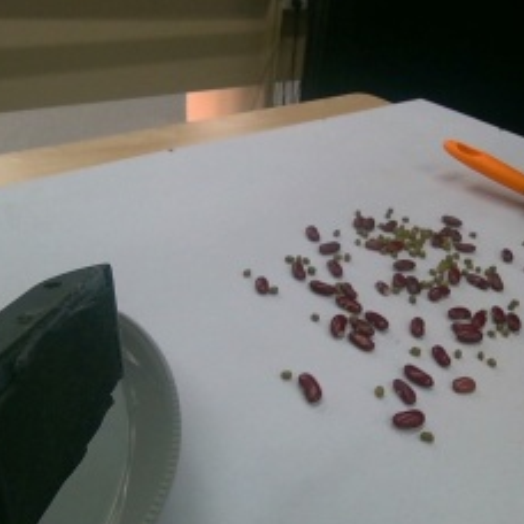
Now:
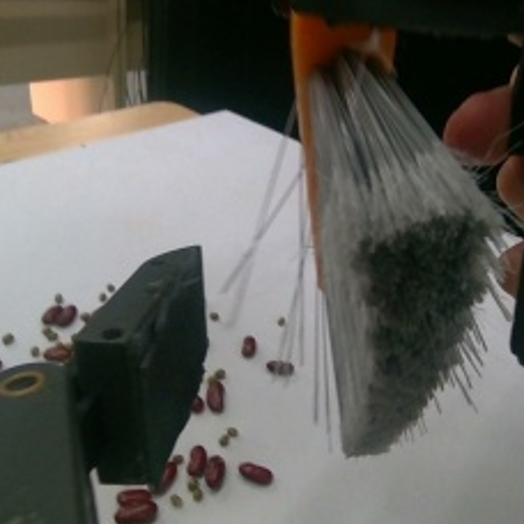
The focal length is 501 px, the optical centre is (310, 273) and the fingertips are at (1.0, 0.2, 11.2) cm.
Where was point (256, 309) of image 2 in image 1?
[503, 233]
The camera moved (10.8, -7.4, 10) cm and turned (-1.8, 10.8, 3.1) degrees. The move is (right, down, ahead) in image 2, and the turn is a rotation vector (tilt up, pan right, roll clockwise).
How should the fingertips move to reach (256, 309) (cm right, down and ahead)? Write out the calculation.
In image 1: (503, 233)
Lens distortion: small
Without the rotation = (503, 233) rotated by (1.8, -10.8, -3.1) degrees = (399, 212)
Shift in x = 399 − 256 = 143 px
Pixels from centre = 399 − 310 = 89 px
Depth = (focal length × move right − pixels from centre × move ahead) ÷ shift = (501 × 10.8 − 89 × 10) ÷ 143 = (5410.8 − 890) ÷ 143 = 4520.8 ÷ 143 = 31.6 cm
Right of the camera = (x − centre x) × depth ÷ focal length = (256 − 310) × 31.6 ÷ 501 = -3.4 cm
Down from the camera = (y − centre y) × depth ÷ focal length = (309 − 273) × 31.6 ÷ 501 = 2.3 cm
Offset = (right, down, depth) − fingertips = (-3.4, 2.3, 31.6) − (1.0, 0.2, 11.2) = (-4.4, 2.1, 20.4) cm
Between the fingers? no
